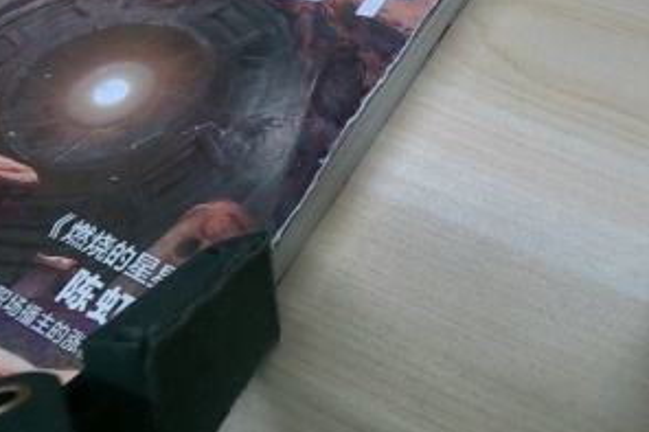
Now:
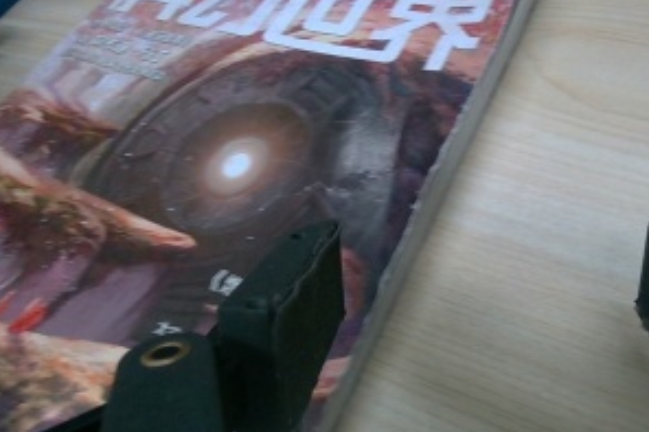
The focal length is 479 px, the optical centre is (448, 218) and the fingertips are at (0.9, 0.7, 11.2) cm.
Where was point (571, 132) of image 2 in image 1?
[510, 104]
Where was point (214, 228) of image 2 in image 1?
[68, 163]
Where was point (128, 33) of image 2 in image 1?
out of view
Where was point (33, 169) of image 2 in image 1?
out of view
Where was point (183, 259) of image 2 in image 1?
[17, 196]
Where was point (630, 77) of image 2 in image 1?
[578, 56]
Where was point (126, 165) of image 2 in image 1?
out of view
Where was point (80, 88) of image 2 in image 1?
out of view
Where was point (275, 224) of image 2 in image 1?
[148, 165]
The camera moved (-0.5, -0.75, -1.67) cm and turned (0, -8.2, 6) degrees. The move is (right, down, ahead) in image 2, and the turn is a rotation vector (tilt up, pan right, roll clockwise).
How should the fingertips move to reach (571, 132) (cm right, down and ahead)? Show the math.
Same point in image 1: (510, 104)
Lens distortion: small
Without the rotation = (510, 104) rotated by (0, 8.2, -6) degrees = (569, 91)
Disparity in y = 91 - 132 = -41 px
Pixels from centre = 91 - 218 = -127 px
Depth = (focal length * move down - pixels from centre * move ahead) / disparity = (479 * (-0.75) - (-127) * (-1.67)) / (-41) = (-359.25 - 212.09) / (-41) = -571.34 / (-41) = 13.9 cm
Right of the camera = (x - centre x) * depth / focal length = (571 - 448) * 13.9 / 479 = 3.6 cm
Down from the camera = (y - centre y) * depth / focal length = (132 - 218) * 13.9 / 479 = -2.5 cm
From the fingertips = (right, down, depth) - fingertips = (3.6, -2.5, 13.9) - (0.9, 0.7, 11.2) = (2.7, -3.2, 2.7) cm
Between the fingers? no
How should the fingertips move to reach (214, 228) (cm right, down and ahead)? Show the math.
Same point in image 1: (68, 163)
Lens distortion: small
Without the rotation = (68, 163) rotated by (0, 8.2, -6) degrees = (166, 201)
Disparity in x = 166 - 214 = -48 px
Pixels from centre = 166 - 448 = -282 px
Depth = (focal length * move right - pixels from centre * move ahead) / disparity = (479 * (-0.5) - (-282) * (-1.67)) / (-48) = (-239.5 - 470.94) / (-48) = -710.44 / (-48) = 14.8 cm
Right of the camera = (x - centre x) * depth / focal length = (214 - 448) * 14.8 / 479 = -7.2 cm
Down from the camera = (y - centre y) * depth / focal length = (228 - 218) * 14.8 / 479 = 0.3 cm
From the fingertips = (right, down, depth) - fingertips = (-7.2, 0.3, 14.8) - (0.9, 0.7, 11.2) = (-8.1, -0.4, 3.6) cm
Between the fingers? no
